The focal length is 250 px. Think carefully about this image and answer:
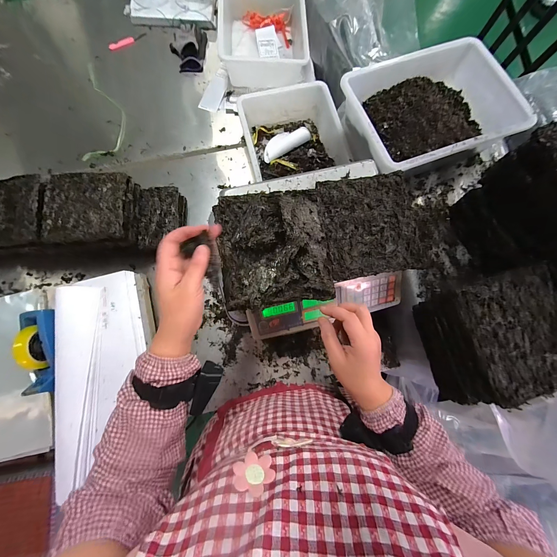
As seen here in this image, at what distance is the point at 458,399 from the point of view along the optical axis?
1.584 ft

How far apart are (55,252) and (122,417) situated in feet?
2.125

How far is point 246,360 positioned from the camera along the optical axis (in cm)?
67.8

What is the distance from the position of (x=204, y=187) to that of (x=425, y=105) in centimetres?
62.1

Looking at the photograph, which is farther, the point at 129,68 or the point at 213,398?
the point at 129,68

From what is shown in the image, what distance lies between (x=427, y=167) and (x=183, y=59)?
90.0cm

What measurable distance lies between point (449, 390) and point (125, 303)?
78.8cm

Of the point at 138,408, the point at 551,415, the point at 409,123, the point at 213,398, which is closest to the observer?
the point at 138,408

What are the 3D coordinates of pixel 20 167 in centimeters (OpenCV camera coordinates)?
(-91.2, -39.4, 87.1)

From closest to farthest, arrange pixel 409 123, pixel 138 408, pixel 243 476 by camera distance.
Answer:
pixel 243 476
pixel 138 408
pixel 409 123

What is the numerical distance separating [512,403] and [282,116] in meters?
0.915

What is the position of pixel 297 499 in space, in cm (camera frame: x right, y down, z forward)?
(1.6, 18.7, 20.8)

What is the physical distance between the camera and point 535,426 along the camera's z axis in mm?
757

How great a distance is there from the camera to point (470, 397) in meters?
0.449

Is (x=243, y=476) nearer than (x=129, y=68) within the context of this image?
Yes

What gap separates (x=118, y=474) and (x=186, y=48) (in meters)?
1.172

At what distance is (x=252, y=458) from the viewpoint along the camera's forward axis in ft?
0.809

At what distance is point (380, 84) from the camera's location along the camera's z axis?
615 mm

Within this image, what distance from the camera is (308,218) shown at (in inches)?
16.77

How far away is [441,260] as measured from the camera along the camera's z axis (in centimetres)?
58.3

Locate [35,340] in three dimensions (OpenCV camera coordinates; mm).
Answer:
(-588, 150, 596)

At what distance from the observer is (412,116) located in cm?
56.2
